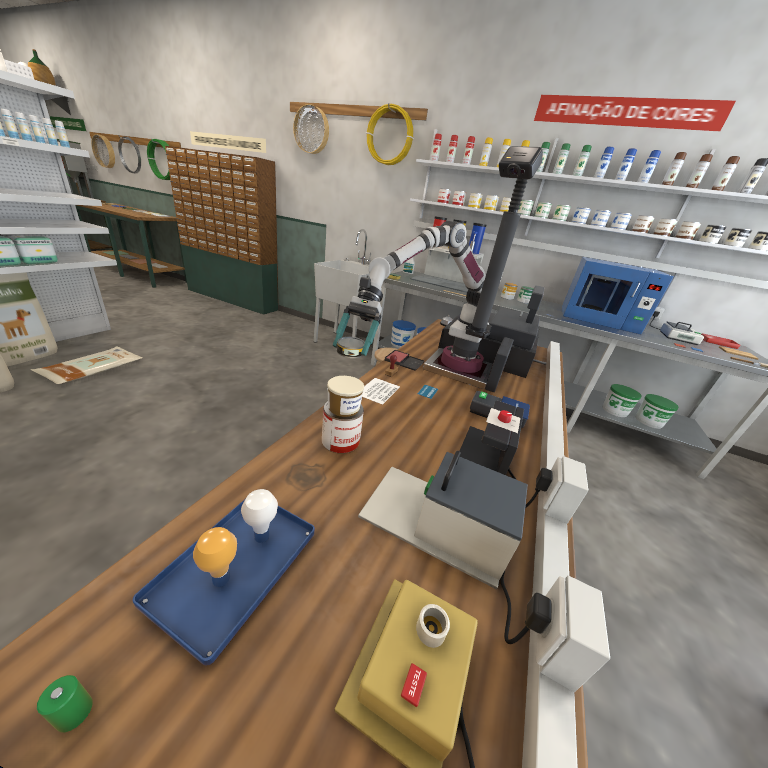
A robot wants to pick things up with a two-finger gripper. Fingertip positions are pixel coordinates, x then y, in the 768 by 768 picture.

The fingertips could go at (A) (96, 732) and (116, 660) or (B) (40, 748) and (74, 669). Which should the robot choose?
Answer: B

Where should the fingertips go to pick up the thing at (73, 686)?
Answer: [[34, 734], [94, 676]]

